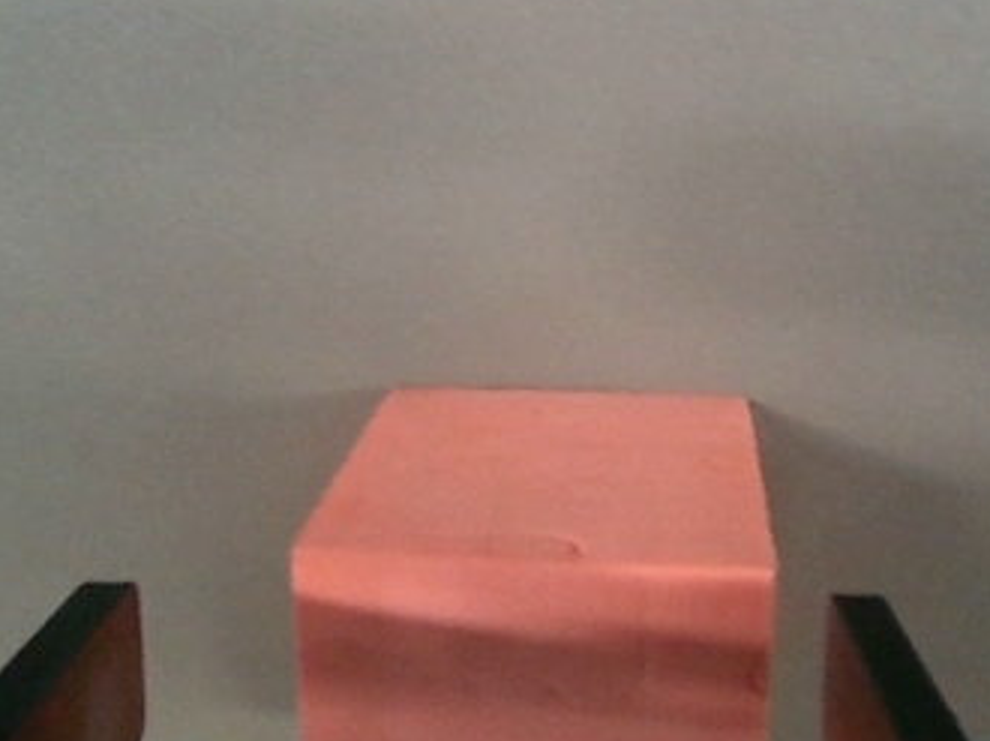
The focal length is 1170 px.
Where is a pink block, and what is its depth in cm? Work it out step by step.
Pixel: (538, 571)
Edges: (301, 654), (769, 654)
Apparent size = 769 - 301 = 468 px
Real size ~ 6.0 cm
Distance = focal length * real size / apparent size = 1170 * 6.0 / 468 = 15.0 cm
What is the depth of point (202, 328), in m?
0.203
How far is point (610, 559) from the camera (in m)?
0.147
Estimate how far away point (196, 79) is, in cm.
19.3
